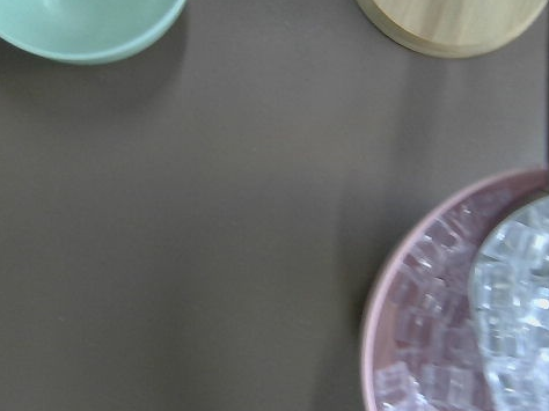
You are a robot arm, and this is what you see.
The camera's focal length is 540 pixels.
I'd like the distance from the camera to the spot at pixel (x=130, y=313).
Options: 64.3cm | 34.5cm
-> 34.5cm
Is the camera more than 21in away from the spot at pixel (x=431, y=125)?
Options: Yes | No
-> No
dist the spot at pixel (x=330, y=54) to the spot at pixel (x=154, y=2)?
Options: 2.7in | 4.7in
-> 4.7in
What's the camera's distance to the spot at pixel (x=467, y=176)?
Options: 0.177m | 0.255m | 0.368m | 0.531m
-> 0.368m
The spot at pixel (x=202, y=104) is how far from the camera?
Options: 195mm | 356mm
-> 356mm
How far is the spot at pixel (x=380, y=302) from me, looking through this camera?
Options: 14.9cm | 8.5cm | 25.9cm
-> 25.9cm
